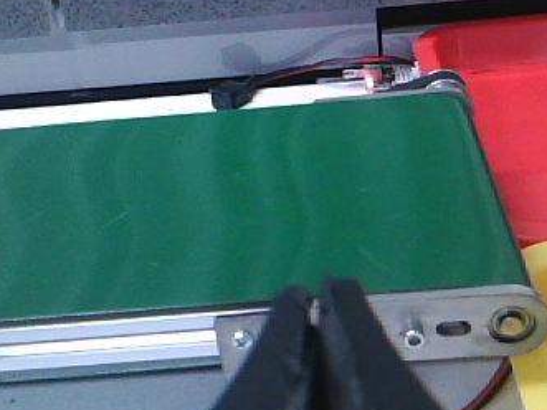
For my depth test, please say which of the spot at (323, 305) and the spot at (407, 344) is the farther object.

spot at (407, 344)

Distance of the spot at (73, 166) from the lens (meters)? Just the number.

0.389

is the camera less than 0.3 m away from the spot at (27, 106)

No.

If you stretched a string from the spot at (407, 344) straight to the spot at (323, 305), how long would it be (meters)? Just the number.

0.186

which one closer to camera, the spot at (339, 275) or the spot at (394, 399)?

spot at (394, 399)

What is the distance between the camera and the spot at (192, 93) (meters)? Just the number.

0.609

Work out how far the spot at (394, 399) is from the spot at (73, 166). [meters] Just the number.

0.325

